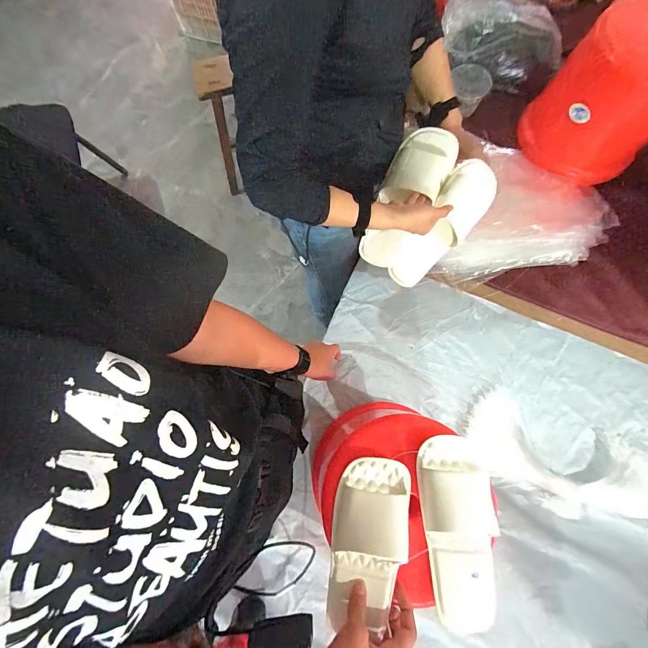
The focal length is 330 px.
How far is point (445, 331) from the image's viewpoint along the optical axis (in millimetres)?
779

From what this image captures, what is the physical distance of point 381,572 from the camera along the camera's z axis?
0.430m

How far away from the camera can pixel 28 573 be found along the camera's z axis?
19.4 centimetres

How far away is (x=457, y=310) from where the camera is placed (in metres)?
0.786

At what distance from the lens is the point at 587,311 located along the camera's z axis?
0.800 metres

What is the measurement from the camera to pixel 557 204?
30.72 inches

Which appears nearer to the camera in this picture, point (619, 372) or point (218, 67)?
point (619, 372)

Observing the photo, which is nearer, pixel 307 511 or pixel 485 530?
pixel 485 530

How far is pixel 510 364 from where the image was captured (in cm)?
75.7

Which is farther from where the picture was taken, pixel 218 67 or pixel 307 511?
pixel 218 67

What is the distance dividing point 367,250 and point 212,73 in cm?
106.1

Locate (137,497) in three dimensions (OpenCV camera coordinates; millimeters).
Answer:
(-140, 130, 245)

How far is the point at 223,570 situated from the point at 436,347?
1.937 feet

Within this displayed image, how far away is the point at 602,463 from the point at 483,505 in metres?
0.446

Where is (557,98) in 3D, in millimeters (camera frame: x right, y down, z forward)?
(552, -535, 775)

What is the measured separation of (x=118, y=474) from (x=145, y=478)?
0.028 m

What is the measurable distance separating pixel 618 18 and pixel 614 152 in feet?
0.861

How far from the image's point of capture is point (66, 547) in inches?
7.88

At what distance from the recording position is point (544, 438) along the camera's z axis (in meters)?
0.700

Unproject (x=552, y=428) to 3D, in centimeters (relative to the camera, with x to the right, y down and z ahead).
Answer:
(49.5, 22.6, 70.9)

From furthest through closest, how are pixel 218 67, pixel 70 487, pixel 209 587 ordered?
pixel 218 67, pixel 209 587, pixel 70 487

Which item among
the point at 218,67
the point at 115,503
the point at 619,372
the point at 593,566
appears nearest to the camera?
the point at 115,503

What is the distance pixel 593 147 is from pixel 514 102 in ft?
0.947
